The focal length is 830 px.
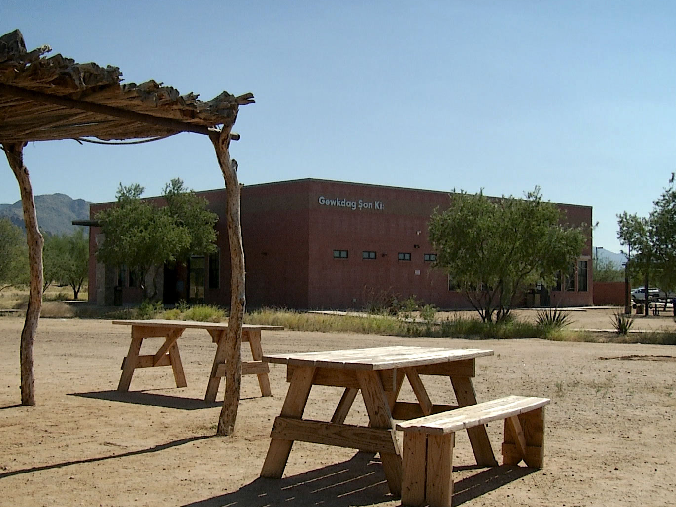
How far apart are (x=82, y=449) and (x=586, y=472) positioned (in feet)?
13.6

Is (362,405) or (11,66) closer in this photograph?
(11,66)

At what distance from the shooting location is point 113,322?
10.1 metres

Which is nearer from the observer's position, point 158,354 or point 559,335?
point 158,354

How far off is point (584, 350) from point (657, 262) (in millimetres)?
9304

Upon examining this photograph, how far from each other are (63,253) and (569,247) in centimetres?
3981

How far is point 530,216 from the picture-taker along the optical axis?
26798mm

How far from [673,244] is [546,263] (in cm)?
393

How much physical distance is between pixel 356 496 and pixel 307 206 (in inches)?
1276

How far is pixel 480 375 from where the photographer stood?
1269 centimetres

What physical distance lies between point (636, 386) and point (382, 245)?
1151 inches

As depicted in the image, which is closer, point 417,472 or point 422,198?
point 417,472

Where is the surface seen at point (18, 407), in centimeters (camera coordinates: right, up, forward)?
(-347, -167, 889)

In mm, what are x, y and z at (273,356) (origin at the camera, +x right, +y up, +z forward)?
(-487, -777, 6232)

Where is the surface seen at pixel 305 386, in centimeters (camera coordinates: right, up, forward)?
(-24, -96, 602)

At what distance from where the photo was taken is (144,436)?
300 inches

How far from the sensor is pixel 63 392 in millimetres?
10166

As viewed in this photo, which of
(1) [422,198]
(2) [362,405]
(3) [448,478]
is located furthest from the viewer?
(1) [422,198]

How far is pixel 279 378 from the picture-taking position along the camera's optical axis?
12.2 metres

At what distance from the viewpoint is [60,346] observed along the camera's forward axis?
17.0 meters

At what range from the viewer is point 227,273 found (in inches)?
1615

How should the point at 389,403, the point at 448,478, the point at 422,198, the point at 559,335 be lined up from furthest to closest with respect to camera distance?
the point at 422,198
the point at 559,335
the point at 389,403
the point at 448,478

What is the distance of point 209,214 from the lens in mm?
38470
